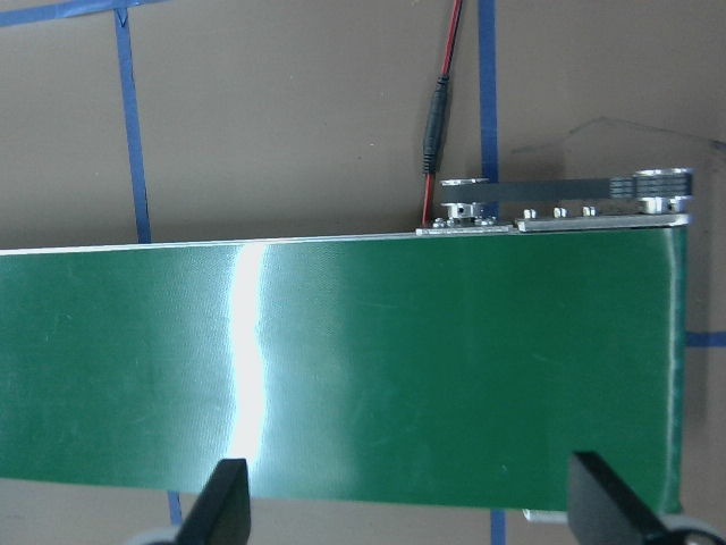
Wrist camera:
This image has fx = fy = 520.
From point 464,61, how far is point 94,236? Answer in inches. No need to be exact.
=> 11 in.
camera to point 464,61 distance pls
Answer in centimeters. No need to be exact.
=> 32 cm.
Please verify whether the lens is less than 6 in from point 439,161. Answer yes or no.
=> No.
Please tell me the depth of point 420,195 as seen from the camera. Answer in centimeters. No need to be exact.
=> 34 cm.
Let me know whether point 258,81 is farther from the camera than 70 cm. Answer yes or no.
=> No.
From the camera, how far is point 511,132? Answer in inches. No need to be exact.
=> 13 in.
